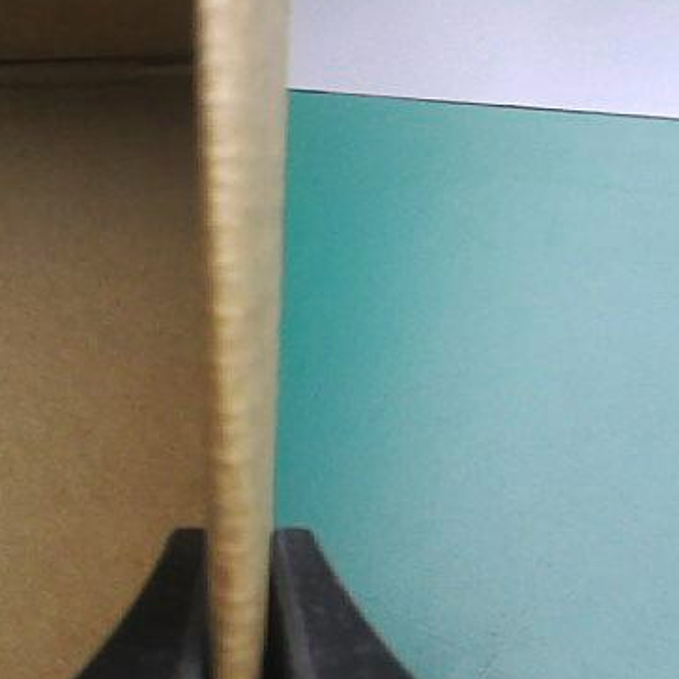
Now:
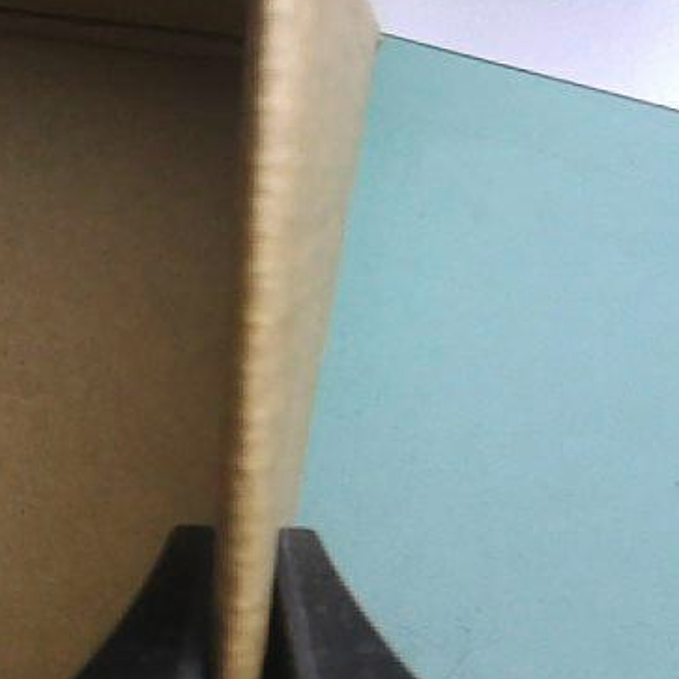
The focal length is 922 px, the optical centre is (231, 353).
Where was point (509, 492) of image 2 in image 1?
[529, 502]
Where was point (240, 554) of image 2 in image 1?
moved
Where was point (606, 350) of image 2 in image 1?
[621, 357]
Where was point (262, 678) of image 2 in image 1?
on the gripper
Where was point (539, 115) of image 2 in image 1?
[544, 145]
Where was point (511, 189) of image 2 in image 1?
[519, 219]
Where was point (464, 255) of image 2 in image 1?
[477, 286]
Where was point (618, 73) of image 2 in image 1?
[622, 93]
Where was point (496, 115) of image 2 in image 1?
[502, 152]
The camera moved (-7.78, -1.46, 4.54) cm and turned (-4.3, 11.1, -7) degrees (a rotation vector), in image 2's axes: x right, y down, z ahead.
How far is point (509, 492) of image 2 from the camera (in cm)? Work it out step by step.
Match in image 1: (529, 502)
Lens distortion: small
Corrected for the turn = (529, 502) rotated by (4.3, -11.1, 7) degrees = (325, 450)
Parallax in x = 325 − 509 = -184 px
Pixels from centre = 325 − 231 = 94 px
Depth = (focal length × move right − pixels from centre × move ahead) / parallax = (922 × (-7.78) − 94 × 4.54) / (-184) = (-7173.16 − 426.76) / (-184) = -7599.92 / (-184) = 41.3 cm
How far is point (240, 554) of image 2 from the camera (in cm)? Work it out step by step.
Match in image 1: it moved, so can't triangulate
Depth ≈ 9.4 cm
